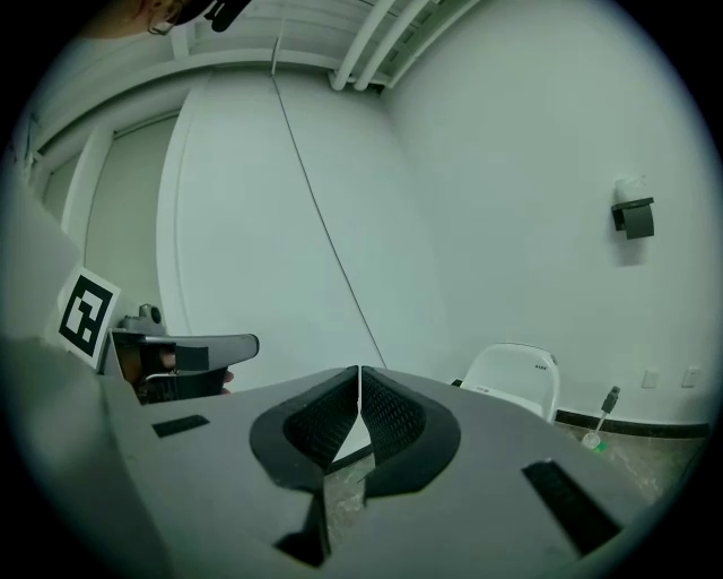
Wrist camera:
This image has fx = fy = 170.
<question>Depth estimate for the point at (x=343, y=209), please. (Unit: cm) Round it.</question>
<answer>84 centimetres.</answer>
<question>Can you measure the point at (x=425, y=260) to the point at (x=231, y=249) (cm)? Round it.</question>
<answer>108 centimetres.</answer>
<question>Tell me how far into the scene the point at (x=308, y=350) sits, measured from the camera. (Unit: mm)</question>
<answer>718 millimetres.</answer>
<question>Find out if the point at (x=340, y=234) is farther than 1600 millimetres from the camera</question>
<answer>No.</answer>
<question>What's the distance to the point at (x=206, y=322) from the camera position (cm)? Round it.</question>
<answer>54 centimetres.</answer>
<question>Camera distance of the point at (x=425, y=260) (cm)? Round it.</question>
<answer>109 centimetres.</answer>
